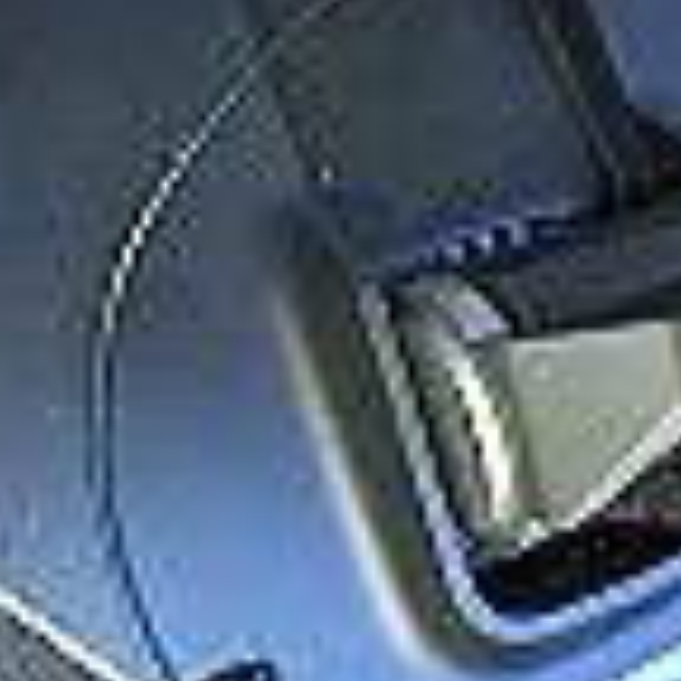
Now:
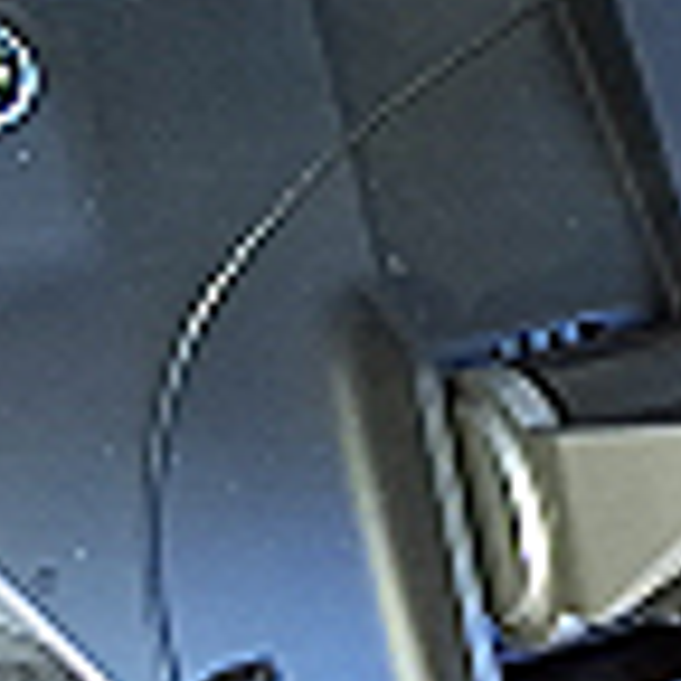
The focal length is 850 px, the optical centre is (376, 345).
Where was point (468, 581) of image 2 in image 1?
[430, 488]
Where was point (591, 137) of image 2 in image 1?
[520, 19]
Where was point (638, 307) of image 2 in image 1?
[583, 198]
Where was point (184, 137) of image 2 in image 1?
[81, 63]
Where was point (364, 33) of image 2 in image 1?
out of view
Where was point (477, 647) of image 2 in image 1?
[449, 560]
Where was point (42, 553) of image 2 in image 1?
out of view
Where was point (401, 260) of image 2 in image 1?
[334, 174]
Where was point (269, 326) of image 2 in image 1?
[199, 259]
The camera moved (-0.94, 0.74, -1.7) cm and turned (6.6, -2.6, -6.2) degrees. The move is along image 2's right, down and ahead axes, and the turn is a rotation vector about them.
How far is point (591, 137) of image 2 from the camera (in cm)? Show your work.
Same point in image 1: (520, 19)
Lens distortion: small
Without the rotation = (520, 19) rotated by (-6.6, 2.6, 6.2) degrees = (583, 143)
Parallax in x = 583 - 591 = -8 px, too small to triangulate
Depth ~ 52.5 cm
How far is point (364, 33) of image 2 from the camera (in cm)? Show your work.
Same point in image 1: out of view, so can't triangulate
Depth ~ 50.8 cm
